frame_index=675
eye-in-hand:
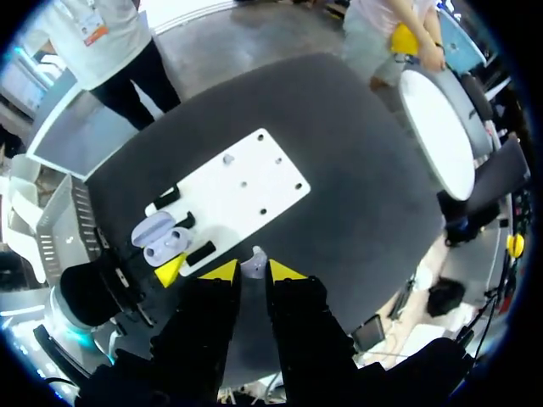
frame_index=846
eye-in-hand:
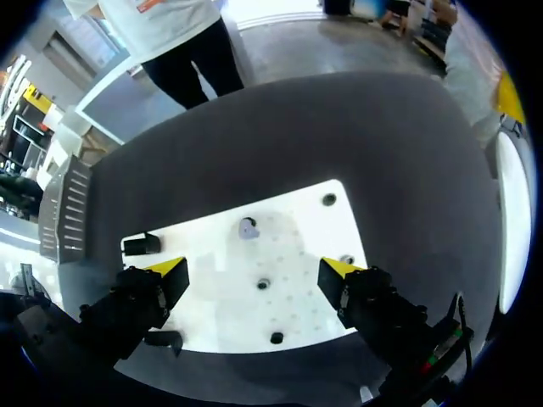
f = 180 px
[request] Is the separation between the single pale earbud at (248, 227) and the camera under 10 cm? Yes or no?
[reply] no
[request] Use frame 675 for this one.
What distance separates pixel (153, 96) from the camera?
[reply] 67 cm
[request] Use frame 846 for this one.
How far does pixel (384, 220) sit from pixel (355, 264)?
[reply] 6 cm
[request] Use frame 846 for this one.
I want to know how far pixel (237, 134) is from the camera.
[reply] 21 cm
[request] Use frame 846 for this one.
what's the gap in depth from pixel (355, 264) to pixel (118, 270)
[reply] 5 cm
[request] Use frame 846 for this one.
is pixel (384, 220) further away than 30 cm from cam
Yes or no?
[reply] no
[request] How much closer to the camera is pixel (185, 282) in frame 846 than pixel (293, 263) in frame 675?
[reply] 21 cm
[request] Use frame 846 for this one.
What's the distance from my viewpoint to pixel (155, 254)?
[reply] 18 cm
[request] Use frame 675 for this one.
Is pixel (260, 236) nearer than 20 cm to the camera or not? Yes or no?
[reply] no
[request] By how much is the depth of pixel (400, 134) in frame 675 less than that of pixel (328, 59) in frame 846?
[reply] 80 cm
